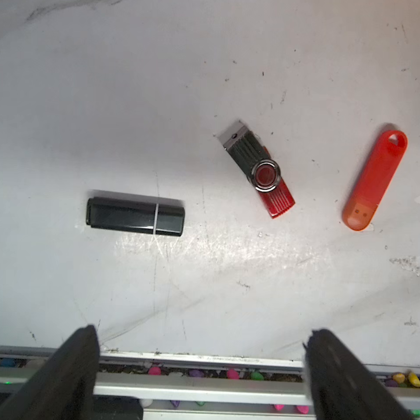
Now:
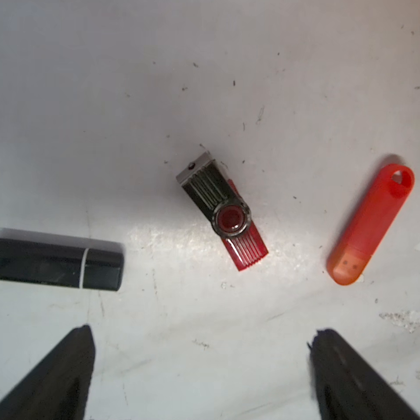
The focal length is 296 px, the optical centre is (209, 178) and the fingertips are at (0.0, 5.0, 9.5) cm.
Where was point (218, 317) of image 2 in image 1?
[256, 261]
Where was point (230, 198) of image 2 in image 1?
[264, 160]
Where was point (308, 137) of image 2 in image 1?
[321, 112]
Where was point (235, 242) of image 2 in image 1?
[269, 196]
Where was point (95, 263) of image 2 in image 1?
[165, 213]
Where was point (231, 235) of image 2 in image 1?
[265, 191]
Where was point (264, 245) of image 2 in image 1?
[292, 198]
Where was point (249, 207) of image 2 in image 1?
[279, 167]
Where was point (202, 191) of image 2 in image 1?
[243, 155]
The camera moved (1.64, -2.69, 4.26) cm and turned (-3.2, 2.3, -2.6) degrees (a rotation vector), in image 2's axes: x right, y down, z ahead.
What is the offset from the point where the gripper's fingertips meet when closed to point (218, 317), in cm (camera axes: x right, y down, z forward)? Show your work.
Match in image 1: (256, 261)
Lens distortion: small
Without the rotation = (256, 261) rotated by (3.2, -2.3, 2.6) degrees = (240, 245)
Shift in y = 245 - 317 = -72 px
Pixels from centre = 245 - 178 = 67 px
Depth = (focal length × move down - pixels from centre × move ahead) / shift = (296 × (-2.69) - 67 × 4.26) / (-72) = (-796.24 - 285.42) / (-72) = -1081.66 / (-72) = 15.0 cm
Right of the camera ≈ 0.4 cm
Down from the camera ≈ 6.6 cm
Offset = (right, down, depth) - fingertips = (0.4, 6.6, 15.0) - (0.0, 5.0, 9.5) = (0.4, 1.6, 5.5) cm
Between the fingers? no
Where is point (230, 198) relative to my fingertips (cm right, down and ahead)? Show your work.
Match in image 1: (264, 160)
Lens distortion: small
Without the rotation = (264, 160) rotated by (3.2, -2.3, 2.6) degrees = (253, 146)
Shift in y = 146 - 198 = -52 px
Pixels from centre = 146 - 178 = -32 px
Depth = (focal length × move down - pixels from centre × move ahead) / shift = (296 × (-2.69) - (-32) × 4.26) / (-52) = (-796.24 - (-136.32)) / (-52) = -659.92 / (-52) = 12.7 cm
Right of the camera = (x - centre x) × depth / focal length = (230 - 209) × 12.7 / 296 = 0.9 cm
Down from the camera = (y - centre y) × depth / focal length = (198 - 178) × 12.7 / 296 = 0.9 cm
Offset = (right, down, depth) - fingertips = (0.9, 0.9, 12.7) - (0.0, 5.0, 9.5) = (0.9, -4.1, 3.2) cm
Between the fingers? no
